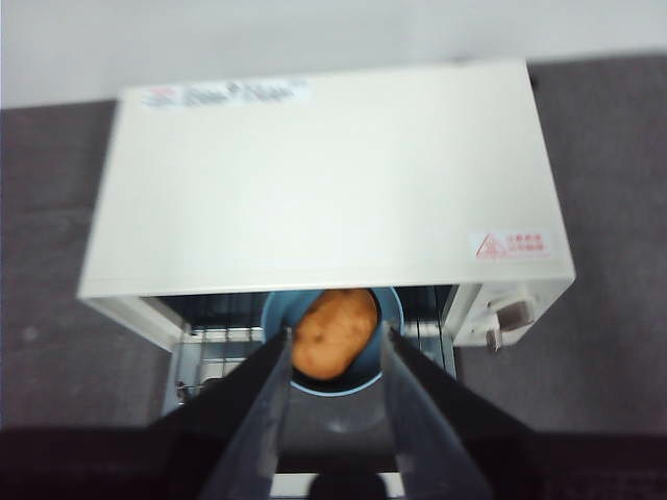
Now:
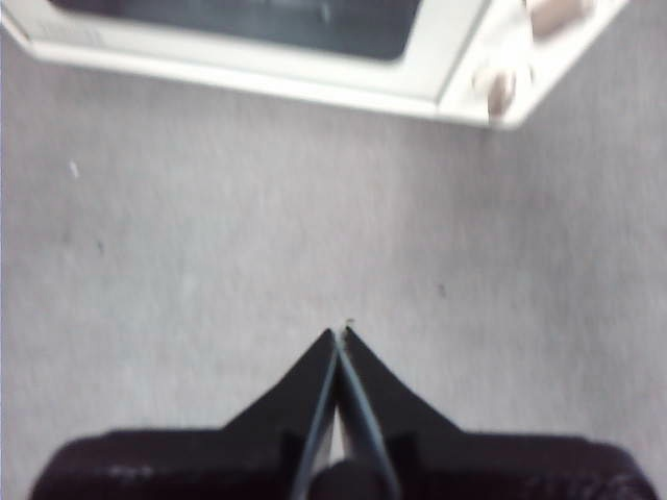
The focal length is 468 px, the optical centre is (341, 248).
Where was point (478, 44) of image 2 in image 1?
[469, 318]
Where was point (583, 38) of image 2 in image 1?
[537, 311]
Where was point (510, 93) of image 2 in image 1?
[500, 338]
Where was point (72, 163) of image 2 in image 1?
hidden
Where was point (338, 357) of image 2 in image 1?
on the gripper
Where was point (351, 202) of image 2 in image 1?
hidden
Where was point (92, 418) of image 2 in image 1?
out of view
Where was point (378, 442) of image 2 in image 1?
on the gripper
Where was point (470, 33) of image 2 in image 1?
[462, 314]
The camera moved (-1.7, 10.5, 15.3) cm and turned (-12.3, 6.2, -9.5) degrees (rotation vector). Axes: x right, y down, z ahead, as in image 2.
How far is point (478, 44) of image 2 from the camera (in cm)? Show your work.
Match in image 1: (469, 318)
Lens distortion: small
With the camera's turn undone = (469, 318) rotated by (12.3, -6.2, 9.5) degrees = (410, 232)
Disparity in y = 232 - 44 = 188 px
Pixels from centre = 232 - 248 = -16 px
Depth = (focal length * move down - pixels from centre * move ahead) / disparity = (468 * 10.5 - (-16) * 15.3) / 188 = (4914 - (-244.8)) / 188 = 5158.8 / 188 = 27.4 cm
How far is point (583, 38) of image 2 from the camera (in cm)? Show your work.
Match in image 1: (537, 311)
Lens distortion: small
With the camera's turn undone = (537, 311) rotated by (12.3, -6.2, 9.5) degrees = (474, 236)
Disparity in y = 236 - 38 = 198 px
Pixels from centre = 236 - 248 = -12 px
Depth = (focal length * move down - pixels from centre * move ahead) / disparity = (468 * 10.5 - (-12) * 15.3) / 198 = (4914 - (-183.6)) / 198 = 5097.6 / 198 = 25.7 cm
